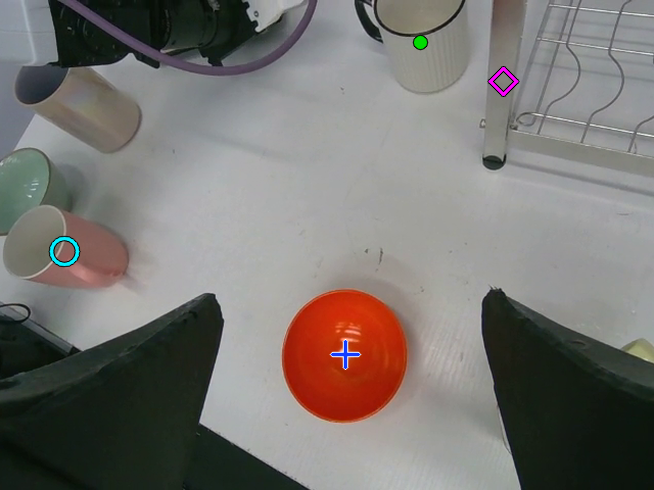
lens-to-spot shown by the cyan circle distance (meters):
0.449
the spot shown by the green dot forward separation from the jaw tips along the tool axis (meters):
0.336
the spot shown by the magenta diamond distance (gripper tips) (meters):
0.256
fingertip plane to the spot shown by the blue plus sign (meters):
0.106
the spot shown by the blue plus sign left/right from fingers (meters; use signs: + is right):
-0.007
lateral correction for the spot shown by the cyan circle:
left
